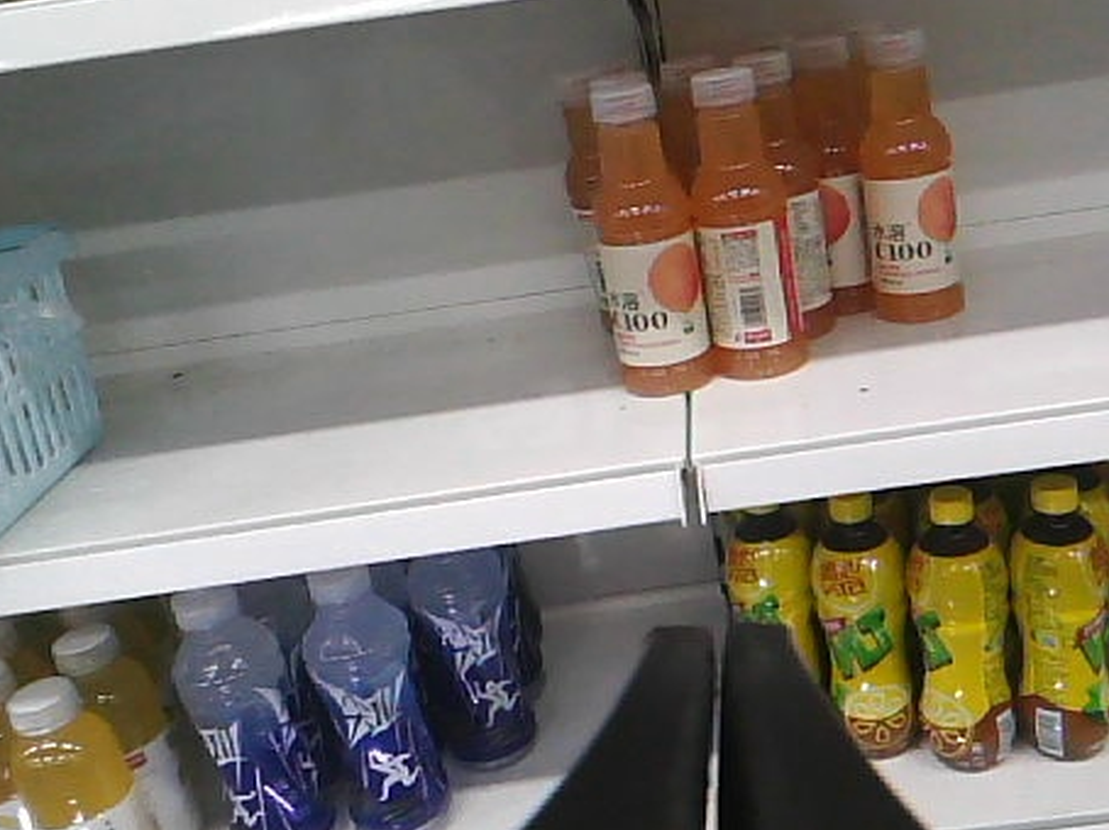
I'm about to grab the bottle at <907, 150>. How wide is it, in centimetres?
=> 5.9
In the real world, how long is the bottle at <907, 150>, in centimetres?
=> 19.5
